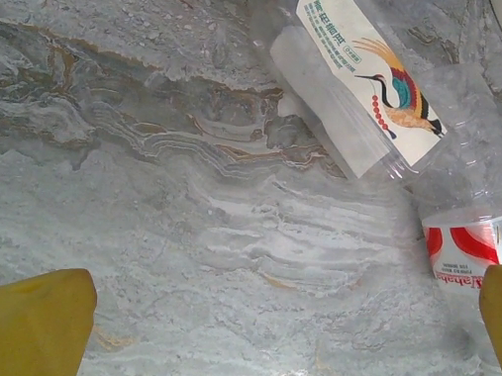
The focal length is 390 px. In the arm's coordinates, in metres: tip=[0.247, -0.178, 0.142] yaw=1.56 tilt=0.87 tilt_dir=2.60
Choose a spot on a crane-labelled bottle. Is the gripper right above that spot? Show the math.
Crane-labelled bottle: pixel (364, 73)
Spot straight below the gripper: (157, 269)
Gap right in the picture ≈ 0.093 m
Gap up in the picture ≈ 0.107 m
Picture right, in the arm's axes = (cos(yaw), sin(yaw)) = (cos(1.56), sin(1.56)) = (0.011, 1.000)
Picture up, in the arm's axes = (-sin(yaw), cos(yaw)) = (-1.000, 0.011)
Move = gap right · picture right + gap up · picture up = 0.093 · (0.011, 1.000) + 0.107 · (-1.000, 0.011) = (-0.106, 0.094) m
Target = tip + move = (0.247, -0.178) + (-0.106, 0.094) = (0.141, -0.084) m
Distance to move = √((-0.106)² + 0.094²) = 0.142 m
Lined up (within 0.02 m)? 0.142 ≥ 0.02, so no
